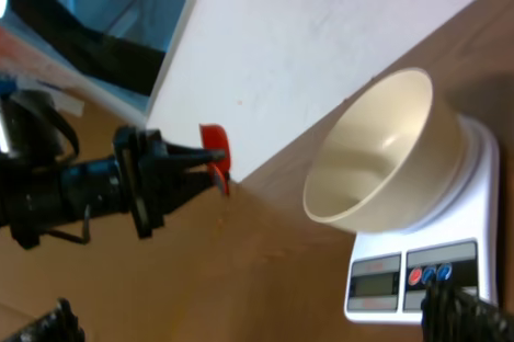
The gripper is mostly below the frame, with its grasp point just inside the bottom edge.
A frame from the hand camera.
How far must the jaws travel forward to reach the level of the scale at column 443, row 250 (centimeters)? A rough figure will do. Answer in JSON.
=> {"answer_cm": 17}
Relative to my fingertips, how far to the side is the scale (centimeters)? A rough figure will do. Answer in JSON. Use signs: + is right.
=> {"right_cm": 17}
